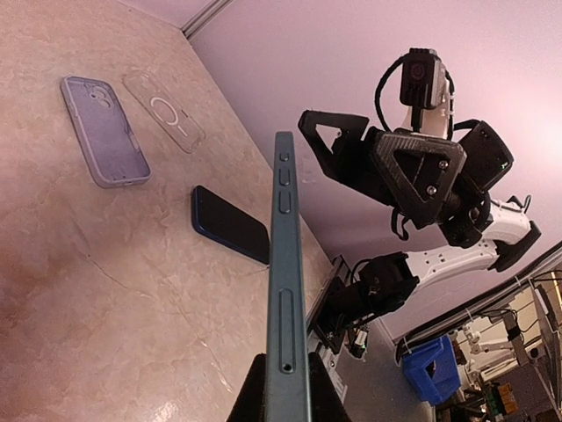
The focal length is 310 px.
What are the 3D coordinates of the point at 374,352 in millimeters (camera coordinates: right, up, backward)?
(191, -290, -578)

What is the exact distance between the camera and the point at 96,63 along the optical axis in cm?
33.6

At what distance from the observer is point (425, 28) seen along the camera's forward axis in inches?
22.55

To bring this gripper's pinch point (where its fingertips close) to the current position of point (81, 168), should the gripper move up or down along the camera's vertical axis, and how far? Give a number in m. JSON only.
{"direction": "up", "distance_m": 0.091}

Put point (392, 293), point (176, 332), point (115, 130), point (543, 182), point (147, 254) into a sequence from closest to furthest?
point (176, 332) → point (147, 254) → point (115, 130) → point (392, 293) → point (543, 182)

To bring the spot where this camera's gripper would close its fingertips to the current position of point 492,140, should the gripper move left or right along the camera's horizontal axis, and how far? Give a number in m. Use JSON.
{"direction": "right", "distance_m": 0.209}

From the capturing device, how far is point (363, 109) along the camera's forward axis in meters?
0.658

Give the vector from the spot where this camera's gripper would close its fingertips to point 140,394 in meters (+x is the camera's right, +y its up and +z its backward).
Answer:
(-0.106, -0.085, -0.092)

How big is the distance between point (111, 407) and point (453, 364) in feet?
2.797

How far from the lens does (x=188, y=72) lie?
0.583 metres

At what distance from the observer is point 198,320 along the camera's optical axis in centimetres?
27.9

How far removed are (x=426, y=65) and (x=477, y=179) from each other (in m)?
0.129

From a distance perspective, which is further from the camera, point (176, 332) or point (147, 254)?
point (147, 254)

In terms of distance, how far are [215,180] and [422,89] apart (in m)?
0.312

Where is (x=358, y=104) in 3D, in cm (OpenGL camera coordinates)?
(17.3, 24.2, -65.9)

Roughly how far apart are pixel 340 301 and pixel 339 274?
0.533 ft

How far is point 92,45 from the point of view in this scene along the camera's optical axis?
0.345 metres

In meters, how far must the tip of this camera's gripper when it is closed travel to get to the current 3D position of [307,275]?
0.441

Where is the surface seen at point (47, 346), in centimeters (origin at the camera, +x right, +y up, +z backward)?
(-15.3, -8.9, -14.9)

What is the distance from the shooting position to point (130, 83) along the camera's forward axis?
0.381 m

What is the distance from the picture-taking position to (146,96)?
0.402 meters

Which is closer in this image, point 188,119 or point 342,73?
point 188,119

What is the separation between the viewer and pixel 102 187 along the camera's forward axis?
0.859 feet

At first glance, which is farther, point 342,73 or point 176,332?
point 342,73

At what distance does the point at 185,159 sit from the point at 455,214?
34.7cm

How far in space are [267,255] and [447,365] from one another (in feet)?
2.156

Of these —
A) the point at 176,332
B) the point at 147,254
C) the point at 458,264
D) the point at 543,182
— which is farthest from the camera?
the point at 543,182
